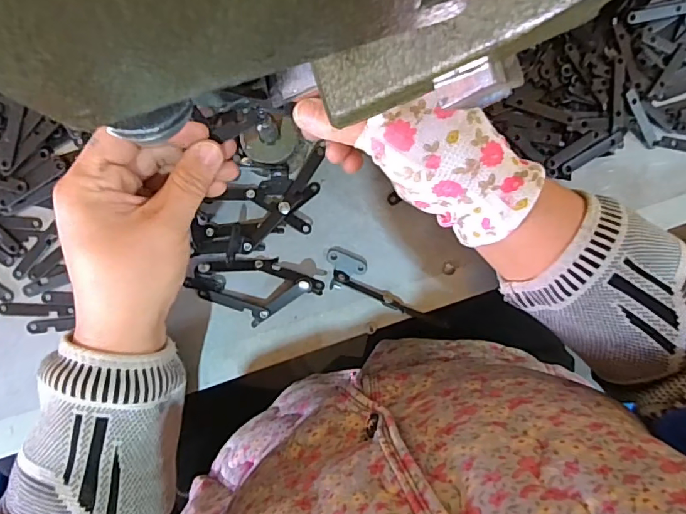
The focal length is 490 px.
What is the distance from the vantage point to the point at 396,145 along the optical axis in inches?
9.61

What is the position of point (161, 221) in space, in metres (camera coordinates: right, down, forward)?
(-0.093, -0.018, 0.251)

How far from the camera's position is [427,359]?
1.475 ft

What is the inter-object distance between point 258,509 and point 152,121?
24.9cm

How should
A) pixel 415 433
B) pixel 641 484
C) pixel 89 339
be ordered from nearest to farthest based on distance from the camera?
pixel 641 484
pixel 89 339
pixel 415 433

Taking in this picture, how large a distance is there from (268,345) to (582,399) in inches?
8.05

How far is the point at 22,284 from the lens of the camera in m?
0.34

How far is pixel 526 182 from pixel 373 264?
130 millimetres

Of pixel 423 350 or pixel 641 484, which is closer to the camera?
pixel 641 484

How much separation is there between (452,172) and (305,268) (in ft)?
0.46

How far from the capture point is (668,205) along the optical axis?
376mm

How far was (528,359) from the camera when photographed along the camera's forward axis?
18.47 inches

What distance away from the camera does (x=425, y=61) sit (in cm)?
15.0

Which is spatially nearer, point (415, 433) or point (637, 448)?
point (637, 448)

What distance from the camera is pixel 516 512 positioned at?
0.728 feet

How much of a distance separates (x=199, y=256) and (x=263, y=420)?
194mm

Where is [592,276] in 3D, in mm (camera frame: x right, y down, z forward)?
(135, 11, 266)

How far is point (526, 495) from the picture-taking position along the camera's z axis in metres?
0.23

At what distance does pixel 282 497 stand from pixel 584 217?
238 mm

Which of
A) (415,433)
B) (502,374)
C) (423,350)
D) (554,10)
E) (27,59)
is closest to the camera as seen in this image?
(27,59)

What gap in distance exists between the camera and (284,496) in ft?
0.97

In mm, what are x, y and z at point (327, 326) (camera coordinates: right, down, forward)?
(-11, 50, 356)

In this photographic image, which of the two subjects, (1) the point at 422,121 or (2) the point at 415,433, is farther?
(2) the point at 415,433
